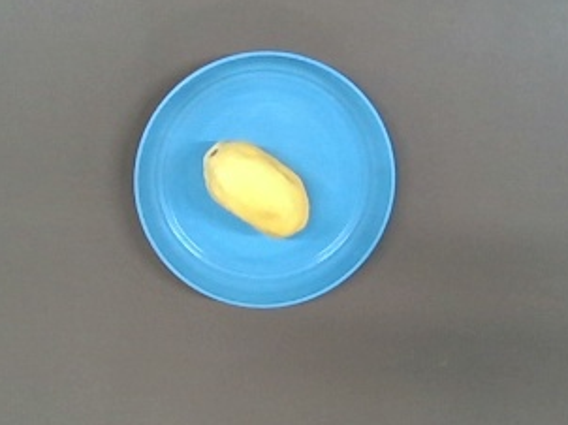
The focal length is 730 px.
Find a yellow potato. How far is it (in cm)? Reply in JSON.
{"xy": [249, 183], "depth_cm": 51.5}
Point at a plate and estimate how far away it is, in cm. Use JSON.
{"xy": [277, 100], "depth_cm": 55.7}
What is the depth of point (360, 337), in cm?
61.0
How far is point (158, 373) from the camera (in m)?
0.61
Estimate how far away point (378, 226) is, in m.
0.57
